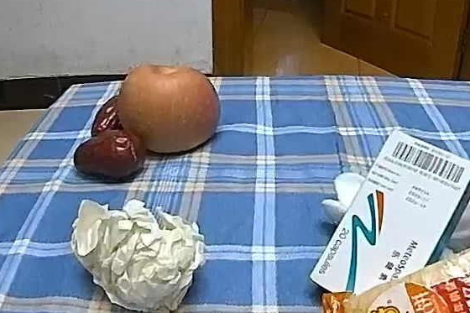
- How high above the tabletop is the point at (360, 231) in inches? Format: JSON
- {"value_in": 1.4}
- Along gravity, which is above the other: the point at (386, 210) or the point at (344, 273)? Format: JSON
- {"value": "point at (386, 210)"}
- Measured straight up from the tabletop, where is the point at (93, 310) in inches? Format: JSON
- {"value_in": 0.0}
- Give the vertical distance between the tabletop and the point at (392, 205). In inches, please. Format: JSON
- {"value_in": 1.9}
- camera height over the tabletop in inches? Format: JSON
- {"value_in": 7.5}
